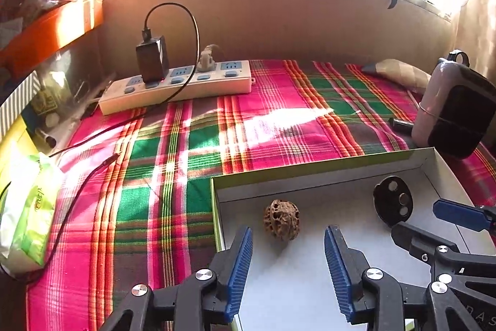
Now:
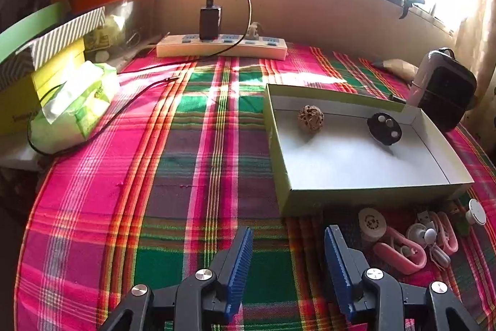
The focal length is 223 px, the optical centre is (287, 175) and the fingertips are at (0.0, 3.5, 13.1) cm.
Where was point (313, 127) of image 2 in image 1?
[285, 238]
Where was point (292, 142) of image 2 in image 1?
[256, 263]
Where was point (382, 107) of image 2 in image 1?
[386, 160]
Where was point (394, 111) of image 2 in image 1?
[401, 160]
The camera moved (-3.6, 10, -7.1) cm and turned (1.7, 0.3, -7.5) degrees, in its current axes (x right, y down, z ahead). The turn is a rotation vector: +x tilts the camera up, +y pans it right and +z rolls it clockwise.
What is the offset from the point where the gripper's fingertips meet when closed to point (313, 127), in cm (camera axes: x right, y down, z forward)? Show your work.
In image 1: (285, 238)
Lens distortion: small
Without the rotation = (285, 238) rotated by (-1.7, -0.3, 7.5) degrees = (275, 244)
Parallax in y = 244 - 127 = 117 px
Pixels from centre = 244 - 175 = 69 px
Depth = (focal length × move down - pixels from centre × move ahead) / parallax = (223 × 10 - 69 × (-7.1)) / 117 = (2230 - (-489.9)) / 117 = 2719.9 / 117 = 23.2 cm
Right of the camera = (x - centre x) × depth / focal length = (313 - 287) × 23.2 / 223 = 2.7 cm
Down from the camera = (y - centre y) × depth / focal length = (127 - 175) × 23.2 / 223 = -5.0 cm
Offset = (right, down, depth) - fingertips = (2.7, -5.0, 23.2) - (0.0, 3.5, 13.1) = (2.7, -8.5, 10.1) cm
If I closed now, would that point be between the fingertips? no
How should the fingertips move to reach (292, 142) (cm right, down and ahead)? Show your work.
In image 1: (256, 263)
Lens distortion: small
Without the rotation = (256, 263) rotated by (-1.7, -0.3, 7.5) degrees = (243, 266)
Parallax in y = 266 - 142 = 124 px
Pixels from centre = 266 - 175 = 91 px
Depth = (focal length × move down - pixels from centre × move ahead) / parallax = (223 × 10 - 91 × (-7.1)) / 124 = (2230 - (-646.1)) / 124 = 2876.1 / 124 = 23.2 cm
Right of the camera = (x - centre x) × depth / focal length = (292 - 287) × 23.2 / 223 = 0.5 cm
Down from the camera = (y - centre y) × depth / focal length = (142 - 175) × 23.2 / 223 = -3.4 cm
Offset = (right, down, depth) - fingertips = (0.5, -3.4, 23.2) - (0.0, 3.5, 13.1) = (0.5, -6.9, 10.1) cm
If I closed now, would that point be between the fingertips? no
